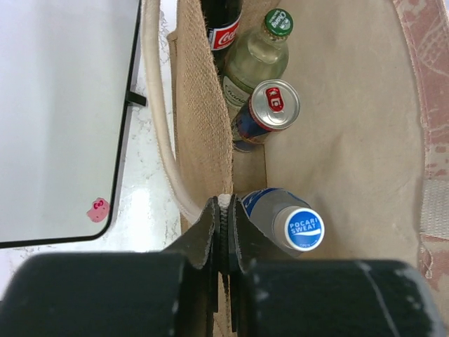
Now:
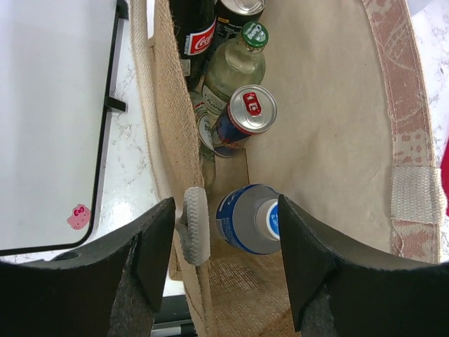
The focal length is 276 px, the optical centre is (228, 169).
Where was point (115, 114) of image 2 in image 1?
[135, 108]
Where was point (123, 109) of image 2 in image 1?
[144, 104]
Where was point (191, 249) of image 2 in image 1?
moved
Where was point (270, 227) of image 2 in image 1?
[288, 234]
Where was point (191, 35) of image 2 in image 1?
[215, 30]
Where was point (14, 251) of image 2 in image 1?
[37, 242]
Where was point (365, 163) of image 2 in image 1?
[392, 172]
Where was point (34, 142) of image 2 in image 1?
[56, 136]
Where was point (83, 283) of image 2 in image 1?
on the gripper
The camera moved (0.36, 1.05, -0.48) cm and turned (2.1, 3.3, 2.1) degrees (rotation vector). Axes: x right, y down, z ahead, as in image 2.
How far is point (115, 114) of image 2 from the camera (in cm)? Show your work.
Same point in image 1: (135, 108)
Lens distortion: small
With the camera's turn undone = (135, 108) rotated by (-2.1, -3.3, -2.1) degrees = (116, 121)
Parallax in y = 121 - 114 = 7 px, too small to triangulate
Depth by eye ≈ 37.1 cm
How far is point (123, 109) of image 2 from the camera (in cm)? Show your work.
Same point in image 1: (144, 104)
Lens distortion: small
With the camera's turn undone = (144, 104) rotated by (-2.1, -3.3, -2.1) degrees = (125, 117)
Parallax in y = 117 - 109 = 8 px, too small to triangulate
Depth by eye ≈ 37.0 cm
